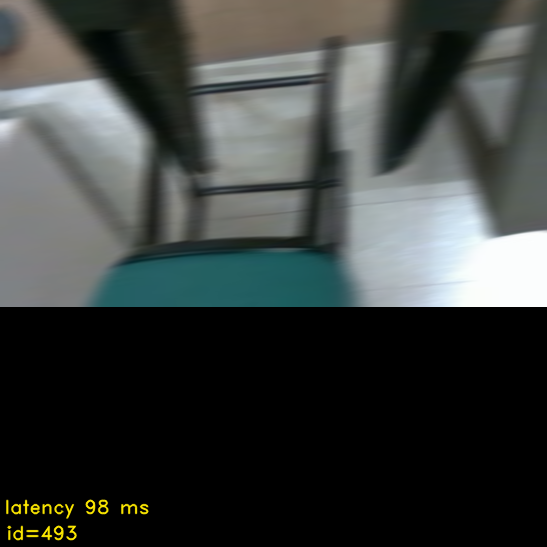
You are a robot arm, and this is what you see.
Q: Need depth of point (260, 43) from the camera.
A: 101.6 cm.
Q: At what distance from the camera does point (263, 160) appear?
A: 129.5 cm.
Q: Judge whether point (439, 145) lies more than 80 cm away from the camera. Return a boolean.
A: True
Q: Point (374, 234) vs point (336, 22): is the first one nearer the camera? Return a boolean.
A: False
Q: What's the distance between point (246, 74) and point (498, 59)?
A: 60.7 cm.
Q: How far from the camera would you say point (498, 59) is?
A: 99.5 cm.
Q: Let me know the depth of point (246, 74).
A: 108.2 cm.
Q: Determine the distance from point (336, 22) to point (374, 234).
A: 84.4 cm.
